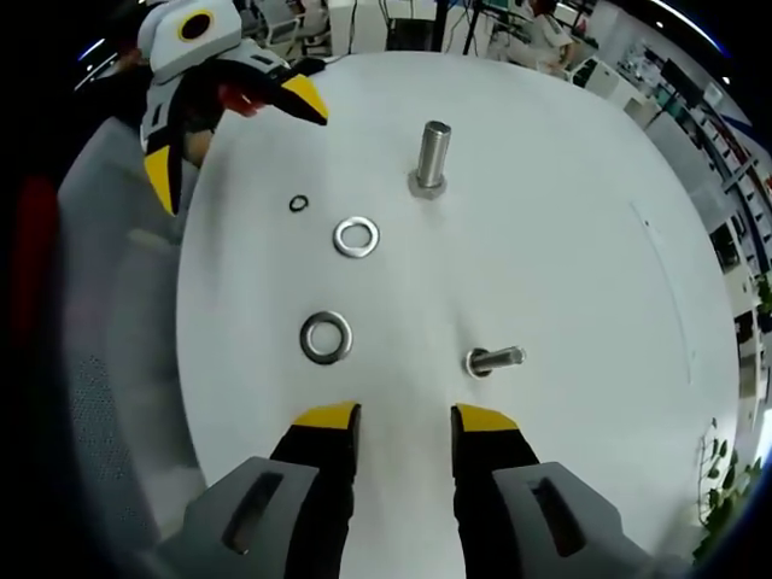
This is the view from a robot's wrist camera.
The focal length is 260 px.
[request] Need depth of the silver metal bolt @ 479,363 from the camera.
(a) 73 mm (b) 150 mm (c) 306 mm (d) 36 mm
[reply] (b) 150 mm
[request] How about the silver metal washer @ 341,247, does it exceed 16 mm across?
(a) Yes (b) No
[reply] (a) Yes
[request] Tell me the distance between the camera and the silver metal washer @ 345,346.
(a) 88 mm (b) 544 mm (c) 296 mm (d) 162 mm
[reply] (d) 162 mm
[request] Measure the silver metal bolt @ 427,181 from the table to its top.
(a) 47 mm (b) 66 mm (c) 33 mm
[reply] (b) 66 mm
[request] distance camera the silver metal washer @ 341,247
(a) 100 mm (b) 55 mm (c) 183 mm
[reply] (c) 183 mm
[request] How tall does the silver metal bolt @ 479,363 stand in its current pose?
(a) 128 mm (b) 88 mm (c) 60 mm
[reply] (c) 60 mm
